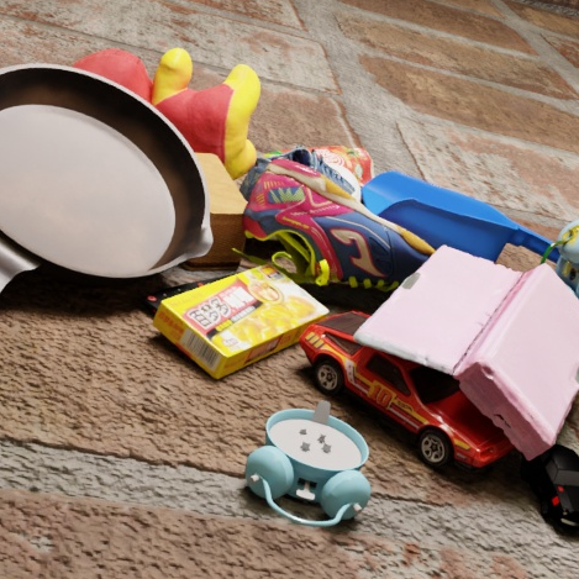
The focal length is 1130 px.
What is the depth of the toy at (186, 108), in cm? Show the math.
Opposite edges: (89, 53), (250, 168)
Physical size parallel to the image plane ≈ 20.3 cm
Size in the image = √((250 − 89)² + (168 − 53)²) = 198 px
Depth = focal length × physical size / size in the image = 1130 × 20.3 / 198 = 115.9 cm
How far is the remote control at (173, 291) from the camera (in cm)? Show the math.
Opposite edges: (150, 314), (228, 275)
Physical size parallel to the image plane ≈ 7.6 cm
Size in the image = √((228 − 150)² + (314 − 275)²) = 87 px
Depth = focal length × physical size / size in the image = 1130 × 7.6 / 87 = 98.7 cm
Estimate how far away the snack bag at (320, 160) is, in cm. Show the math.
Opposite edges: (261, 159), (371, 159)
Physical size parallel to the image plane ≈ 12.9 cm
Size in the image = 371 − 261 = 110 px
Depth = focal length × physical size / size in the image = 1130 × 12.9 / 110 = 132.5 cm
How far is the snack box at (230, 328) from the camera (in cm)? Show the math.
Opposite edges: (154, 326), (328, 311)
Physical size parallel to the image plane ≈ 14.7 cm
Size in the image = √((328 − 154)² + (326 − 311)²) = 175 px
Depth = focal length × physical size / size in the image = 1130 × 14.7 / 175 = 94.9 cm
